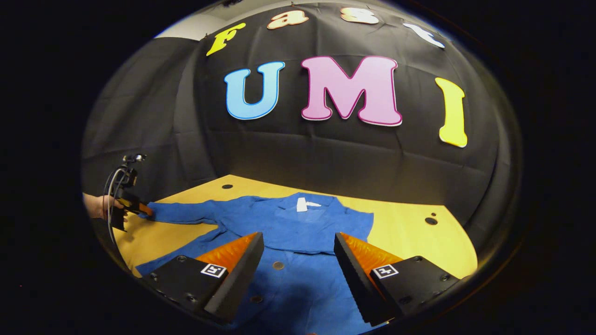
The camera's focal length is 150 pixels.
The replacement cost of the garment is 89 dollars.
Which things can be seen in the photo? The photo shows a blue garment on a table, colourful letters on a dark curtain, two gripper jaws with square markers, and a hand holding a device at the left.
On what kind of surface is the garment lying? A yellowish wooden tabletop
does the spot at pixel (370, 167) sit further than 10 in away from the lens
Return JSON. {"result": true}
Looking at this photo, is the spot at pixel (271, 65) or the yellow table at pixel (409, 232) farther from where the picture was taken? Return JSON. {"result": "spot at pixel (271, 65)"}
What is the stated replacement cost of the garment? The stated replacement cost of the garment is 89 dollars.
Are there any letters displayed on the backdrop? Yes, there are.
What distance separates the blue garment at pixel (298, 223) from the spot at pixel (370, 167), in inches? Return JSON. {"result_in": 13.0}
